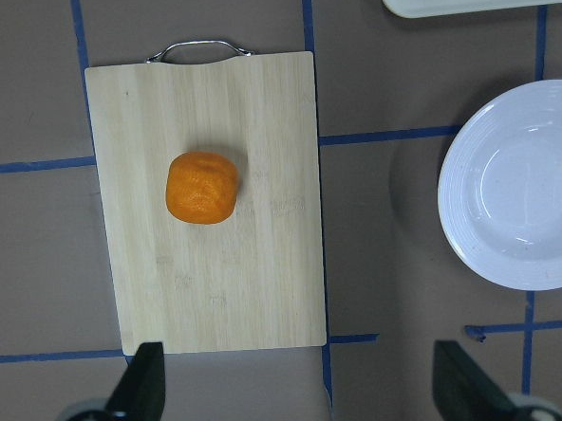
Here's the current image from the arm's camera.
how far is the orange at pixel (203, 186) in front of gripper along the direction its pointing 10.4 in
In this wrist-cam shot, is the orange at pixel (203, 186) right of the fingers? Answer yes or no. No
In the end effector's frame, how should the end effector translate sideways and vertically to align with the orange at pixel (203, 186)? 2.6 in left; 1.5 in up
